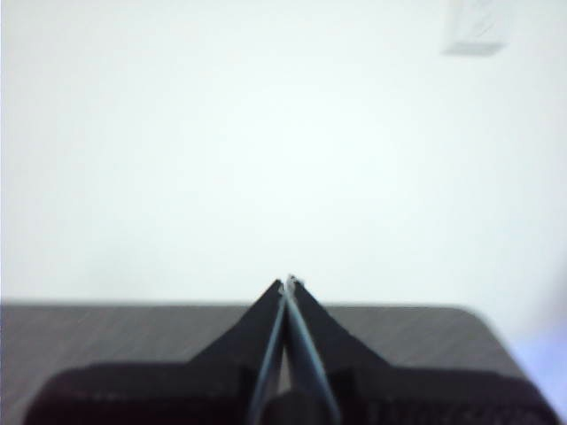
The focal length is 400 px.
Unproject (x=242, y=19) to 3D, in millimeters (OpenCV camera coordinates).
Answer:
(-74, -295, 615)

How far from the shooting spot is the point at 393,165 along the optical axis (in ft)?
2.28

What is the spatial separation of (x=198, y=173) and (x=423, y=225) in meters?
0.41

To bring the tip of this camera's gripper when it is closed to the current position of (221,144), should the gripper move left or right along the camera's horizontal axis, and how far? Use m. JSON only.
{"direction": "left", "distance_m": 0.118}

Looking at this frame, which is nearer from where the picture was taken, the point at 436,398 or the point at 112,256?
the point at 436,398

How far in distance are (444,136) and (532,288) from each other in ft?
1.17

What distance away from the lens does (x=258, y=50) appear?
0.63 m

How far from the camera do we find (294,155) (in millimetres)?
690

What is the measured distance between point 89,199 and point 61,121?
136 mm

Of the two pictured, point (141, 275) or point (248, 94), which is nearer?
point (248, 94)

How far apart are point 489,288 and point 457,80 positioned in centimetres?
39.8

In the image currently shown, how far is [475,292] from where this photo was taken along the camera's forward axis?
777mm

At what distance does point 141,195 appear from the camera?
0.70m

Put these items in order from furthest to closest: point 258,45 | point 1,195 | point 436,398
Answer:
1. point 1,195
2. point 258,45
3. point 436,398

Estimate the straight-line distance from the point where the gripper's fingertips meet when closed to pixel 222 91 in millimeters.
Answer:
575

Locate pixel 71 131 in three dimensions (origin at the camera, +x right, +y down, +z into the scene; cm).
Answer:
(-36.3, -13.2, 66.4)

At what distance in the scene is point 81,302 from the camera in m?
0.77

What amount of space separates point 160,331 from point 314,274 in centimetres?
29.4

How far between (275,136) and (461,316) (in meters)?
0.50

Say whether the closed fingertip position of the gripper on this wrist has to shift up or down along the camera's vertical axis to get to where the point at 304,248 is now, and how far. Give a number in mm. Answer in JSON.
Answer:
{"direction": "down", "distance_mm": 44}

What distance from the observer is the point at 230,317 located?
2.471 ft

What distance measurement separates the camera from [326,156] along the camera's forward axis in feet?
2.27

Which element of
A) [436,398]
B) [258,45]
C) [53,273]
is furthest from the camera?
[53,273]

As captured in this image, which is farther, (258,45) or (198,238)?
(198,238)

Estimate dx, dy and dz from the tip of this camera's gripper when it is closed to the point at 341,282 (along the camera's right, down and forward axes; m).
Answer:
(0.098, 0.111, 0.635)

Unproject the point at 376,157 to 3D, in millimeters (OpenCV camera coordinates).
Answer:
(150, -94, 692)

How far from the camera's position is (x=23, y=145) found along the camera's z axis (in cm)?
66.9
